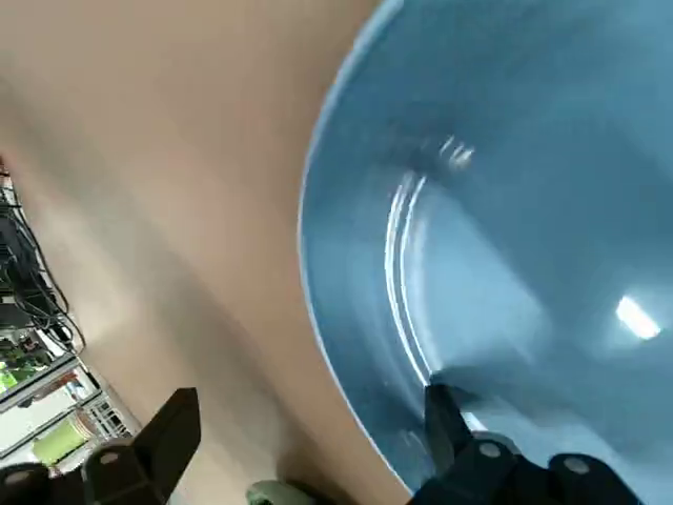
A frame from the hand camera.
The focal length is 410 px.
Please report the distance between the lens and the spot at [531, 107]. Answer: 8.7 cm.
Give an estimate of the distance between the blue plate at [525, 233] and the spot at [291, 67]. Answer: 8.2 cm.
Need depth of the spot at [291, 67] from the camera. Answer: 12.2 cm.
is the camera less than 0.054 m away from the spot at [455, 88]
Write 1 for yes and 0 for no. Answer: 0
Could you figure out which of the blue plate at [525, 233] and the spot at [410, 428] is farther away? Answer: The spot at [410, 428].
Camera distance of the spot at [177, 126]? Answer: 18.2 cm.
